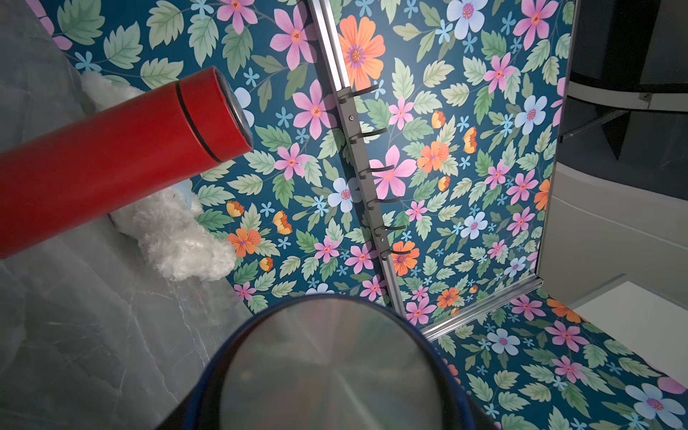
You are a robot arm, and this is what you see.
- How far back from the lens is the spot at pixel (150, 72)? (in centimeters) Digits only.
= 39.9
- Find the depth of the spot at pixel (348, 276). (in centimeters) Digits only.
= 68.5
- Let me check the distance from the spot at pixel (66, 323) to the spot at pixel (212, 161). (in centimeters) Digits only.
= 19.7
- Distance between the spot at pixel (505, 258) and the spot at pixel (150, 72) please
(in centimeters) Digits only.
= 104.1
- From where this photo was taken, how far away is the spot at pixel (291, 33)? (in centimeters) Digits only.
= 42.6
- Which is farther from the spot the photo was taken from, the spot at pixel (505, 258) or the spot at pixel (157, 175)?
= spot at pixel (505, 258)
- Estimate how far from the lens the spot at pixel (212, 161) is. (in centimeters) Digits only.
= 19.7
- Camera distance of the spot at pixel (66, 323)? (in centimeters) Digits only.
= 21.7
